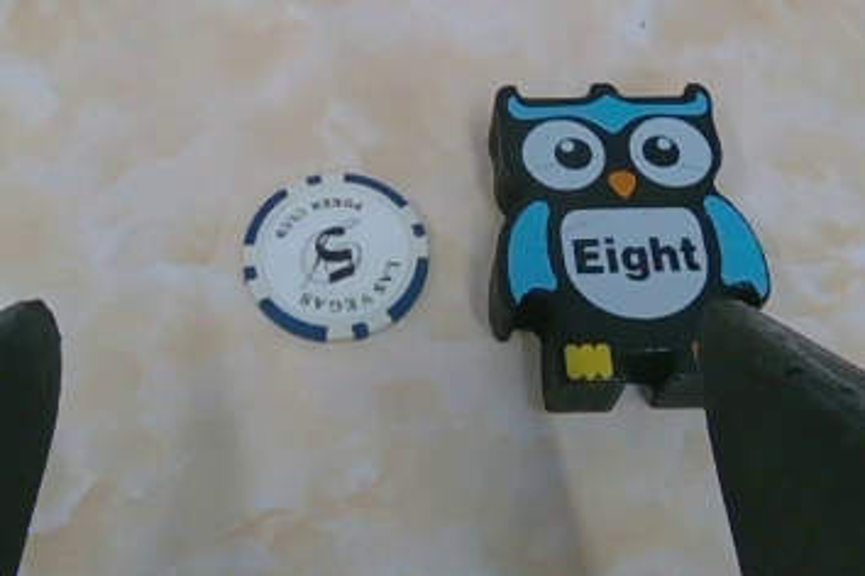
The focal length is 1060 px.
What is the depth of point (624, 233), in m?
0.216
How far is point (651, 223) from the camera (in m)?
0.218
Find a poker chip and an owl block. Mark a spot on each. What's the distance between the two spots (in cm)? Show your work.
Poker chip: at (335, 235), depth ≈ 23.2 cm
Owl block: at (629, 242), depth ≈ 21.5 cm
Offset across the image ≈ 6.1 cm
Depth offset = 23.2 - 21.5 = 1.7 cm
Straight-line distance = √(offset across the image² + depth offset²) = √(6.1² + 1.7²) = 6.3 cm
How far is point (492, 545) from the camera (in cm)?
20.0
